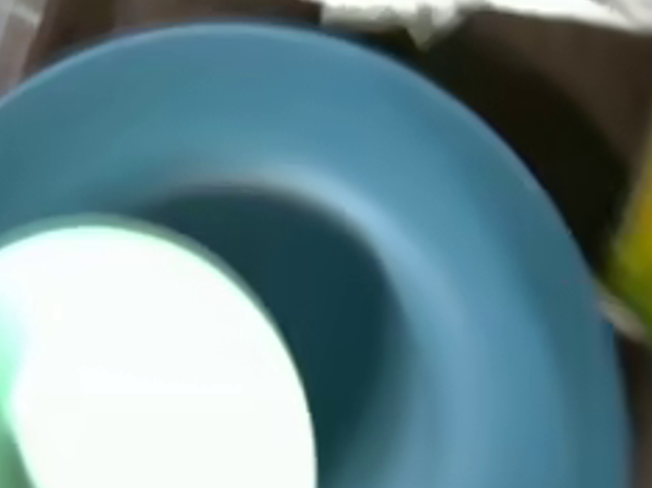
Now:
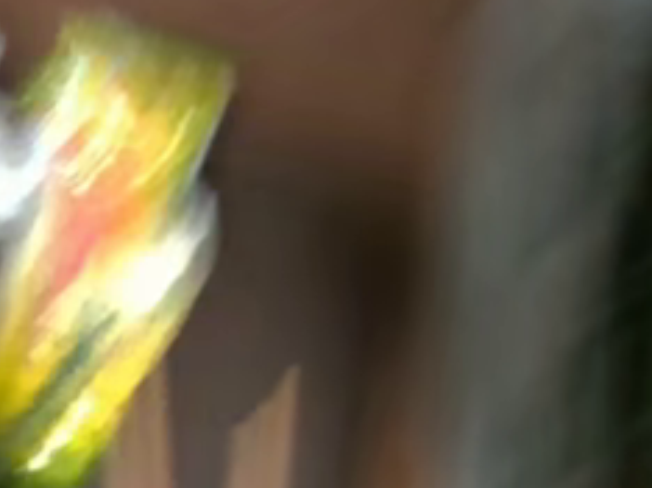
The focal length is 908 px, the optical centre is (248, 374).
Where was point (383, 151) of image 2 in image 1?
out of view
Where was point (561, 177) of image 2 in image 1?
out of view
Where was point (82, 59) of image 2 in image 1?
out of view
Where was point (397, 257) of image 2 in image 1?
out of view
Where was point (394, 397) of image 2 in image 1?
out of view
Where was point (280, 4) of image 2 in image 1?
out of view
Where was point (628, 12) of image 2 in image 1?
out of view
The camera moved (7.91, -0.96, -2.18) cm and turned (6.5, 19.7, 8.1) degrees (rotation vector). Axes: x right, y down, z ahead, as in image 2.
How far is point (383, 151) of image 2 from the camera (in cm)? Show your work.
In image 1: out of view, so can't triangulate
Depth ~ 30.1 cm
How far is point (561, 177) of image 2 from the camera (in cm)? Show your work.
In image 1: out of view, so can't triangulate
Depth ~ 26.4 cm
